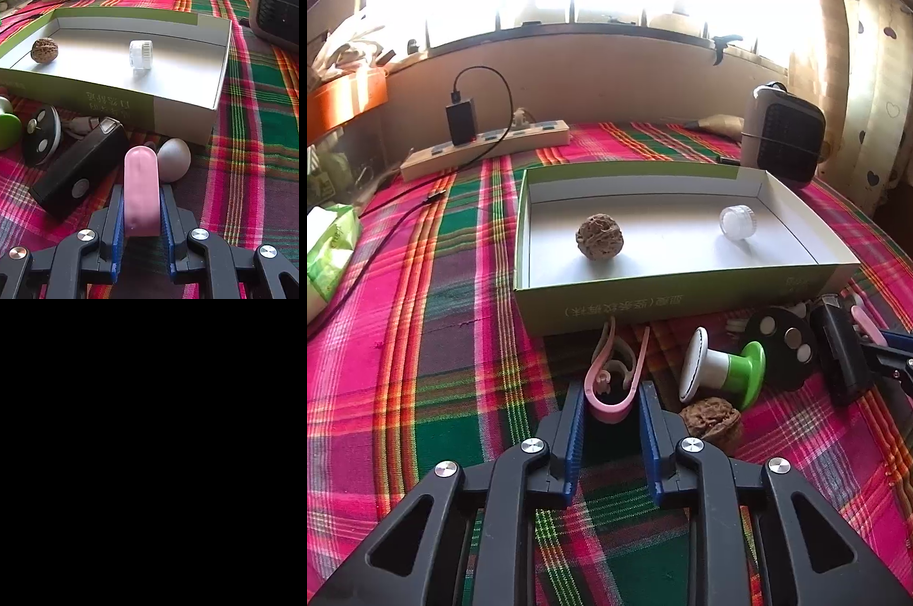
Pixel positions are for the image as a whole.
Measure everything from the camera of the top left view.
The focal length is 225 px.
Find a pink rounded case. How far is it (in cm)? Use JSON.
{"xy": [141, 190], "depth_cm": 10.7}
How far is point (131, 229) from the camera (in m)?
0.101
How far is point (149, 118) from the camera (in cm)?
15.0
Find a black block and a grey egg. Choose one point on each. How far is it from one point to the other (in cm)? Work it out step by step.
Black block: at (83, 172), depth ≈ 11.8 cm
Grey egg: at (174, 159), depth ≈ 12.1 cm
Gap in the image plane ≈ 5.0 cm
Depth gap = 12.1 - 11.8 = 0.3 cm
Distance = √(gap in the image plane² + depth gap²) = √(5.0² + 0.3²) = 5.0 cm
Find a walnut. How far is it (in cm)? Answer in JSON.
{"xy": [45, 50], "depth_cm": 21.7}
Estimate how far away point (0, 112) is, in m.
0.153
